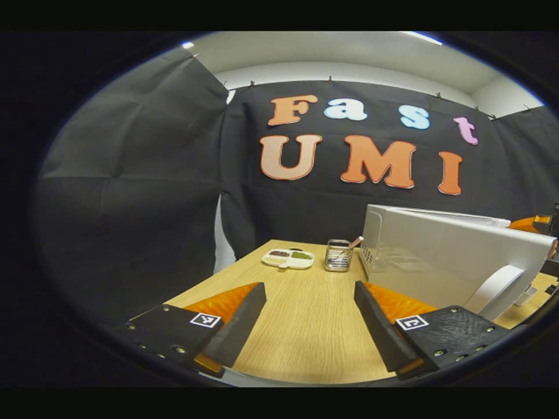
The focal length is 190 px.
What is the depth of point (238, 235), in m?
1.096
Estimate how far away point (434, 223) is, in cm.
24.0
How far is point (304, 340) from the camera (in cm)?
22.6
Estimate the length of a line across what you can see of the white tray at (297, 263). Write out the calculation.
True span ≈ 17.4 cm
Opposite edges: (262, 256), (314, 261)
Apparent span = sqrt((314 - 262)^2 + (261 - 256)^2) = 52 px
